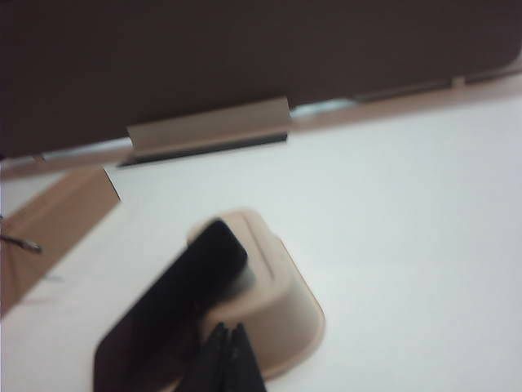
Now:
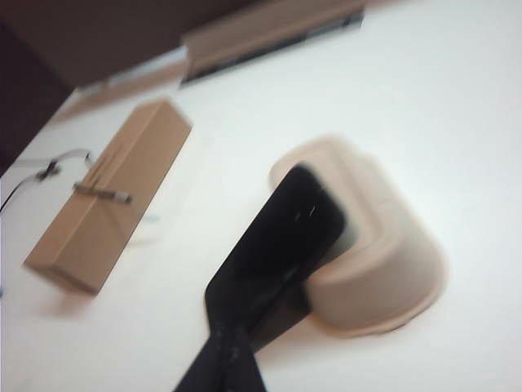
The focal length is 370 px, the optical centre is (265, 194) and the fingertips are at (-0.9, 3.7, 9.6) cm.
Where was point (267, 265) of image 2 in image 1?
[168, 308]
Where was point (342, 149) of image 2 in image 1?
[255, 219]
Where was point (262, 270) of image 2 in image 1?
[161, 313]
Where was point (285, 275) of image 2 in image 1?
[184, 312]
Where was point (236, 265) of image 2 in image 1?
[138, 314]
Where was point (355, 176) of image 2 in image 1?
[261, 238]
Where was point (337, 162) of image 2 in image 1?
[248, 228]
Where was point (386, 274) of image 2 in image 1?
[273, 317]
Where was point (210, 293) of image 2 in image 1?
[103, 348]
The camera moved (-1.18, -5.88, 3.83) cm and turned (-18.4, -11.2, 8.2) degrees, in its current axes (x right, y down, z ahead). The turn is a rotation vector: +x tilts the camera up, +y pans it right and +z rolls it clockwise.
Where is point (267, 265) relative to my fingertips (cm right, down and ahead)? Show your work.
In image 1: (168, 308)
Lens distortion: small
With the camera's turn undone = (168, 308) rotated by (18.4, 11.2, -8.2) degrees = (253, 191)
Shift in y = 191 - 265 = -74 px
Pixels from centre = 191 - 194 = -3 px
Depth = (focal length * move down - pixels from centre * move ahead) / shift = (370 * (-5.88) - (-3) * 3.83) / (-74) = (-2175.6 - (-11.49)) / (-74) = -2164.11 / (-74) = 29.2 cm
Right of the camera = (x - centre x) * depth / focal length = (267 - 265) * 29.2 / 370 = 0.2 cm
Down from the camera = (y - centre y) * depth / focal length = (265 - 194) * 29.2 / 370 = 5.6 cm
From the fingertips = (right, down, depth) - fingertips = (0.2, 5.6, 29.2) - (-0.9, 3.7, 9.6) = (1.1, 1.9, 19.6) cm
Would the fingertips close on that exact spot? no
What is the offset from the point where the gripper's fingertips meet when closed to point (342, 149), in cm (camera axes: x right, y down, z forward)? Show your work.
In image 1: (255, 219)
Lens distortion: small
With the camera's turn undone = (255, 219) rotated by (18.4, 11.2, -8.2) degrees = (324, 93)
Shift in y = 93 - 149 = -56 px
Pixels from centre = 93 - 194 = -101 px
Depth = (focal length * move down - pixels from centre * move ahead) / shift = (370 * (-5.88) - (-101) * 3.83) / (-56) = (-2175.6 - (-386.83)) / (-56) = -1788.77 / (-56) = 31.9 cm
Right of the camera = (x - centre x) * depth / focal length = (342 - 265) * 31.9 / 370 = 6.6 cm
Down from the camera = (y - centre y) * depth / focal length = (149 - 194) * 31.9 / 370 = -3.9 cm
From the fingertips = (right, down, depth) - fingertips = (6.6, -3.9, 31.9) - (-0.9, 3.7, 9.6) = (7.5, -7.6, 22.3) cm
Would the fingertips close on that exact spot? no
